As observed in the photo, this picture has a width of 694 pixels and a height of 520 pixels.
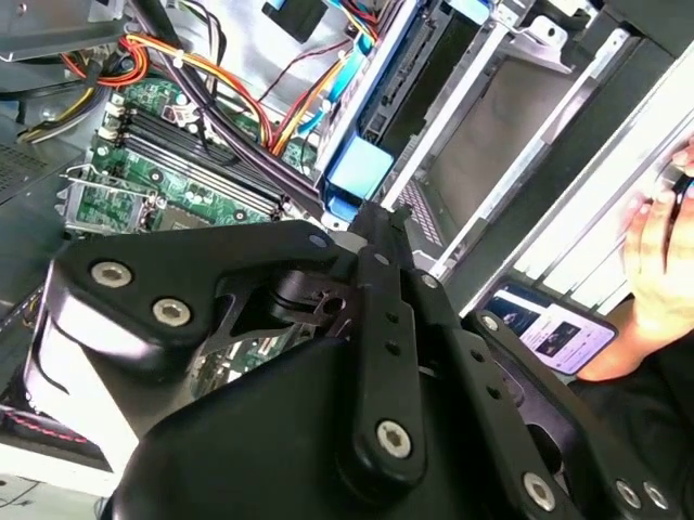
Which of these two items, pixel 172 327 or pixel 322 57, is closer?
pixel 172 327

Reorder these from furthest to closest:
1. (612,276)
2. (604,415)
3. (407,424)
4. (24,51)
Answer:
1. (604,415)
2. (612,276)
3. (24,51)
4. (407,424)

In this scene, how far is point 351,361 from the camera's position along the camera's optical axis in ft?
0.264

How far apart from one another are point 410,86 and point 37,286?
37.2cm

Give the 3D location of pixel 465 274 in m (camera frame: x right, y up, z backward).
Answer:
(0.062, -0.009, -0.223)

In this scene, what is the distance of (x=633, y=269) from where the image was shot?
0.408 m

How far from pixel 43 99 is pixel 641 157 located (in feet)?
1.632

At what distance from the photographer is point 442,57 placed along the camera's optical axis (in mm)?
188

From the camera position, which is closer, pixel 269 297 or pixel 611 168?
pixel 269 297

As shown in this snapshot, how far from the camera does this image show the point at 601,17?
168mm

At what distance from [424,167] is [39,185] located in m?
0.292

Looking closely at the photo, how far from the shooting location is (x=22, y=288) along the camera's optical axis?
13.68 inches

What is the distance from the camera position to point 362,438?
6.1 cm

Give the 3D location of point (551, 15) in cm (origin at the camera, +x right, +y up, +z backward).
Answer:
(8.5, 10.0, -17.6)

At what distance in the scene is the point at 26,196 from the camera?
11.33 inches

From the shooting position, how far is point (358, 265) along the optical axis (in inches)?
4.45

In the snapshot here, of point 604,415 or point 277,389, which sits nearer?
point 277,389

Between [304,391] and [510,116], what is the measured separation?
0.822ft

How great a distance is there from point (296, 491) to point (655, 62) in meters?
0.206

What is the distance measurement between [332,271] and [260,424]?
0.052m

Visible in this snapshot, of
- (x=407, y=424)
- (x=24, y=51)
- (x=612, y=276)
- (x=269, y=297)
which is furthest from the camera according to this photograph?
(x=612, y=276)

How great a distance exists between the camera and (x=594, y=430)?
93 millimetres

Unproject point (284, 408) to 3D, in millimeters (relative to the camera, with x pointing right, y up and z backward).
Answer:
(-10, -24, -69)
